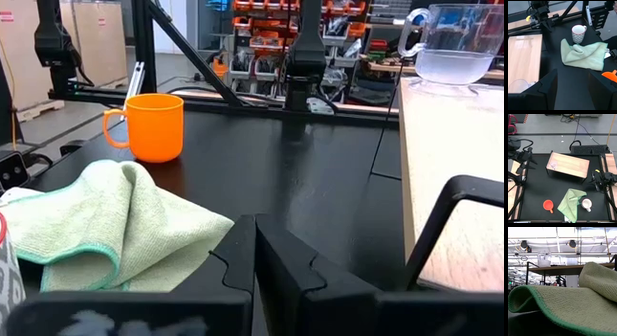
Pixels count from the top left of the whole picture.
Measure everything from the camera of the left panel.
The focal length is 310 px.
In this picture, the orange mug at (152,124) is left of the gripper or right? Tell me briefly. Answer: Left.
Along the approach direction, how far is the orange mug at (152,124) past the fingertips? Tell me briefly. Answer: About 13.6 inches.
